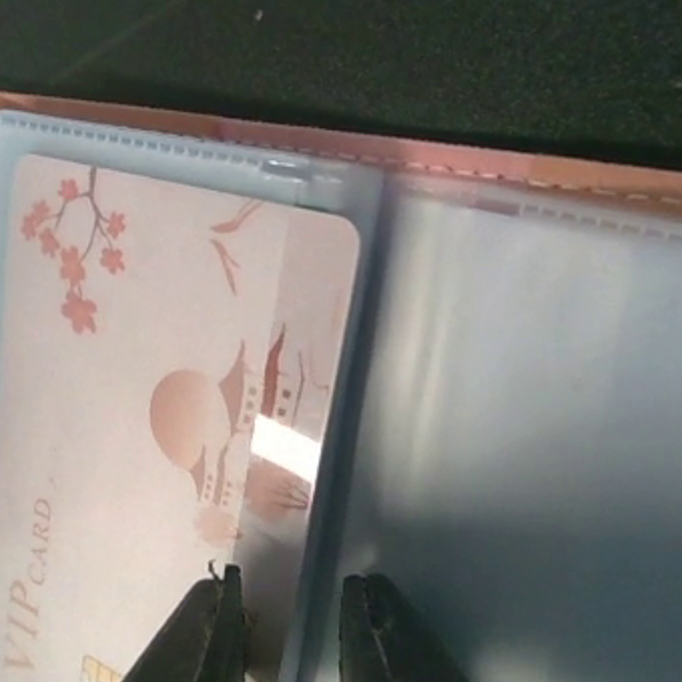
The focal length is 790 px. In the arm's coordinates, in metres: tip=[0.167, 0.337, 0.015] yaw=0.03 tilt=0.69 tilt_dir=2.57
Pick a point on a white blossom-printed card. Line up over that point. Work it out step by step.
White blossom-printed card: pixel (173, 331)
Going straight down, the gripper lands at: (293, 618)
Gap right in the image ~ -0.014 m
Gap up in the image ~ 0.035 m
Image right, in the arm's axes = (cos(yaw), sin(yaw)) = (cos(0.03), sin(0.03)) = (1.000, 0.030)
Image up, in the arm's axes = (-sin(yaw), cos(yaw)) = (-0.030, 1.000)
Move = gap right * image right + gap up * image up = -0.014 * (1.000, 0.030) + 0.035 * (-0.030, 1.000) = (-0.015, 0.035) m
New position = tip + move = (0.167, 0.337) + (-0.015, 0.035) = (0.152, 0.372) m
Distance to move = sqrt((-0.015)**2 + 0.035**2) = 0.038 m
Lined up already (within 0.02 m)? 0.038 >= 0.02, so no
